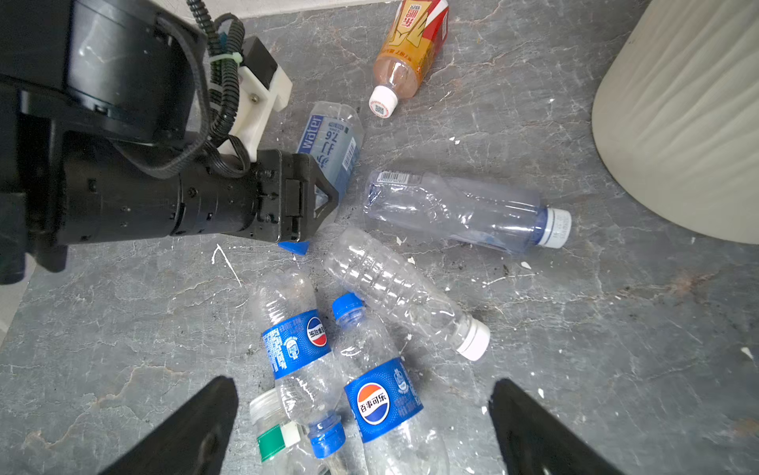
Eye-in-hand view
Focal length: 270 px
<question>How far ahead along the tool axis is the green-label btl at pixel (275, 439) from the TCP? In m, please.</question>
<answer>0.075 meters</answer>
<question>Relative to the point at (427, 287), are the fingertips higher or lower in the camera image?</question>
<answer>Lower</answer>
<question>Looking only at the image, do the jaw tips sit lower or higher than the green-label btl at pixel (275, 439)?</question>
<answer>Higher</answer>
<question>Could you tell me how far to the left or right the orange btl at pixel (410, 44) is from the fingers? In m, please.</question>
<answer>Right: 0.056 meters</answer>
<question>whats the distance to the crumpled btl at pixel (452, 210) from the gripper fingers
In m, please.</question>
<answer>0.184 meters</answer>
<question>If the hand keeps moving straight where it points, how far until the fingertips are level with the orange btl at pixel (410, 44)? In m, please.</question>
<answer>0.286 meters</answer>
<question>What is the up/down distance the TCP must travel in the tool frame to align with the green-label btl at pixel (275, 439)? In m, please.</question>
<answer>Down: 0.169 meters</answer>
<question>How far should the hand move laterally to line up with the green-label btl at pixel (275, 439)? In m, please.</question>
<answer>Left: 0.076 meters</answer>
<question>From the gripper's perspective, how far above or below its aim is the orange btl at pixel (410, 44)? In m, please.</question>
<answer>Up: 0.133 meters</answer>
